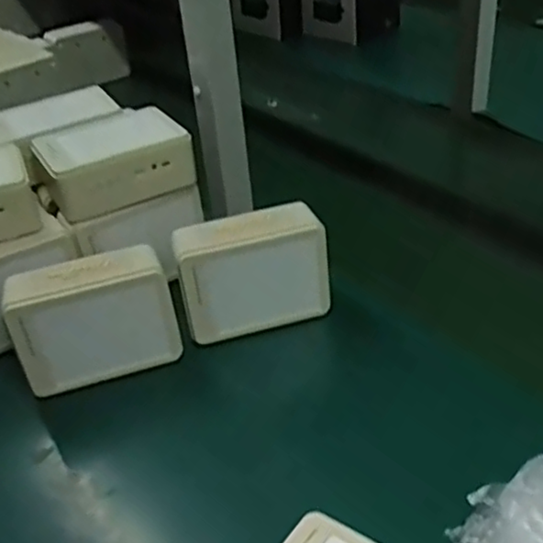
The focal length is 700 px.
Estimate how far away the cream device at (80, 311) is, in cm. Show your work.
Endpoints: (11, 340), (171, 297)
Physical size ≈ 15.3 cm
Apparent size = √((171 - 11)² + (340 - 297)²) = 166 px
Distance from the camera = focal length · physical size / apparent size = 700 · 15.3 / 166 = 64.5 cm
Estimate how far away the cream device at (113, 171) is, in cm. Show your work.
Endpoints: (41, 181), (190, 134)
Physical size ≈ 16.3 cm
Apparent size = √((190 - 41)² + (181 - 134)²) = 156 px
Distance from the camera = focal length · physical size / apparent size = 700 · 16.3 / 156 = 73.1 cm
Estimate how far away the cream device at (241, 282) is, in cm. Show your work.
Endpoints: (181, 290), (328, 254)
Physical size ≈ 14.5 cm
Apparent size = √((328 - 181)² + (290 - 254)²) = 151 px
Distance from the camera = focal length · physical size / apparent size = 700 · 14.5 / 151 = 67.2 cm
